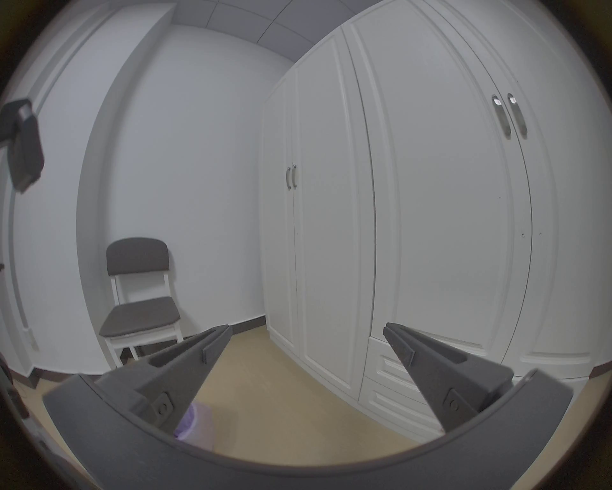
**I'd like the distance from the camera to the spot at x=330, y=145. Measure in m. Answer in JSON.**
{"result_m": 0.550}

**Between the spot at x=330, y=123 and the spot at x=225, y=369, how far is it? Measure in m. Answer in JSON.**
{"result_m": 1.349}

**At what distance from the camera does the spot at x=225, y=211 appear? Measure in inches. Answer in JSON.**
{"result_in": 42.8}

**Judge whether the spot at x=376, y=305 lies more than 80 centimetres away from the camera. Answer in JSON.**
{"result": false}

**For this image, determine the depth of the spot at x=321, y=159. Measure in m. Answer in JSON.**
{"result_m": 0.593}

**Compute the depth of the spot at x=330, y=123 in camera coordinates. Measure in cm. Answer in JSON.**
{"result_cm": 53.3}

